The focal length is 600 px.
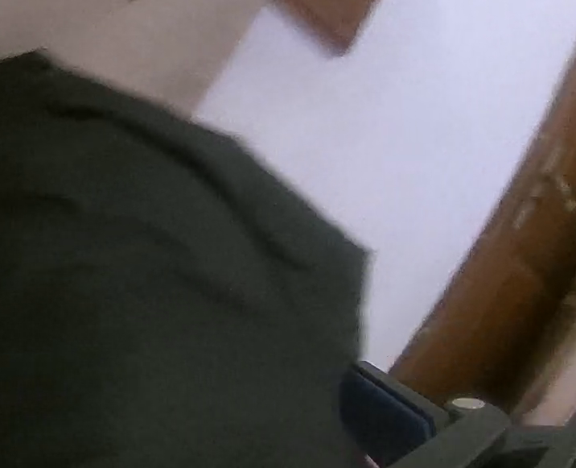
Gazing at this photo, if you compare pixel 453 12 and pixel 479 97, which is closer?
pixel 453 12

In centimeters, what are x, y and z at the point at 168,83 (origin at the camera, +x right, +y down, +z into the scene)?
(-10.7, -13.9, 53.5)

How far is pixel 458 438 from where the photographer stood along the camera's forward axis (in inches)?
3.53

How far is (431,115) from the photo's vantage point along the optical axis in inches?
31.76

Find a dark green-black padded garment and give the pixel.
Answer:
(118, 265)

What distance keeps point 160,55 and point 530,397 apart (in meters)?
1.19

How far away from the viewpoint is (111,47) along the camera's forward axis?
470mm

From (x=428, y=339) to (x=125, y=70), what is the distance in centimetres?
76.9

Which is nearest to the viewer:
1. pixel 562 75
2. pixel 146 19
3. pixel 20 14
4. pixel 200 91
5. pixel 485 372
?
pixel 20 14

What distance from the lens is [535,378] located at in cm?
129.2

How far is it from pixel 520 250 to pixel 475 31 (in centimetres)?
50.7

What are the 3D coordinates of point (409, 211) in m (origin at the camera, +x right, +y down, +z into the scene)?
(0.178, -0.032, 0.870)

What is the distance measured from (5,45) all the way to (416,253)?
690 mm

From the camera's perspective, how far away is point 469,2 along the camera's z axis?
76.1 centimetres

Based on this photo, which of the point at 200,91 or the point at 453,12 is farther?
the point at 453,12

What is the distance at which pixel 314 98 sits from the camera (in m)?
0.67

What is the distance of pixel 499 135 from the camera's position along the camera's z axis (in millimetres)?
939

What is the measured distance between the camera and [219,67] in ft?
1.86
